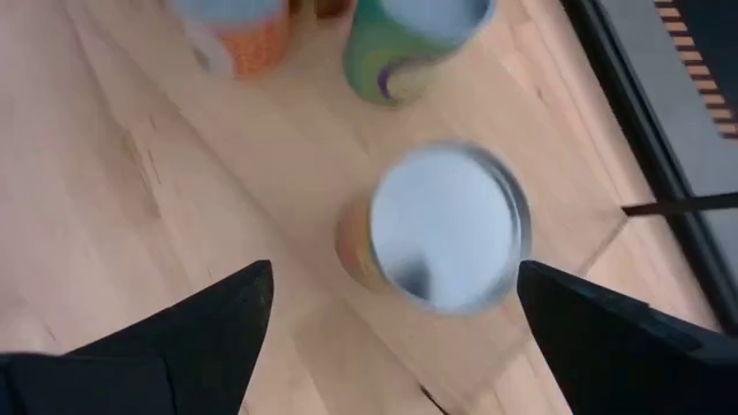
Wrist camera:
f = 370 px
### Tell me the horizontal and vertical moves to align the end effector with the green can at <408, 32>. [m] No need to be exact.
0.01 m right and 0.07 m up

### Forward gap along the approach axis between gripper tips and the green can at <408, 32> in m? No need to be exact.
about 0.10 m

